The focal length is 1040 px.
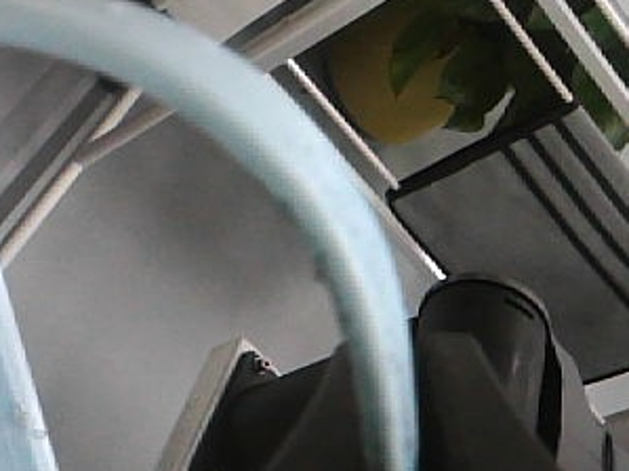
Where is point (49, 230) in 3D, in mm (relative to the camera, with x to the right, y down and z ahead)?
(-361, -9, 1475)

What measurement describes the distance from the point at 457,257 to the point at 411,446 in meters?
1.229

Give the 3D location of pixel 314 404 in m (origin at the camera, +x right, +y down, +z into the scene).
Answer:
(0.000, 0.016, 0.100)

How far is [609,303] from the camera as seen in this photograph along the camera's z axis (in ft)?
4.228

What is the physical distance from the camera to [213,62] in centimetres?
9.1

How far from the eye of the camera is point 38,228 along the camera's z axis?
57.73 inches

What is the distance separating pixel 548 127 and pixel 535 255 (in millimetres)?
176

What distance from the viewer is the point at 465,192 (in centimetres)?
125.9

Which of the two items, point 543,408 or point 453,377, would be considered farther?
point 543,408

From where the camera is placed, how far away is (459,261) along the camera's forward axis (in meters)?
1.312

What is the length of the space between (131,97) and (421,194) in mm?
540

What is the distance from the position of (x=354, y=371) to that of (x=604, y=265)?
1.212m

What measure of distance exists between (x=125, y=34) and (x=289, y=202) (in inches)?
0.80

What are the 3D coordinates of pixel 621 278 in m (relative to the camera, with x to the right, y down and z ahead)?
(0.379, 0.054, 1.260)

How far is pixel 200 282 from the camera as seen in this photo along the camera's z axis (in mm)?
1638

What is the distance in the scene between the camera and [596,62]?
1.109 metres

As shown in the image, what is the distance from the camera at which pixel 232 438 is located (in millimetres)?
530

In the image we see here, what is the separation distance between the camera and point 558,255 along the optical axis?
1.266m
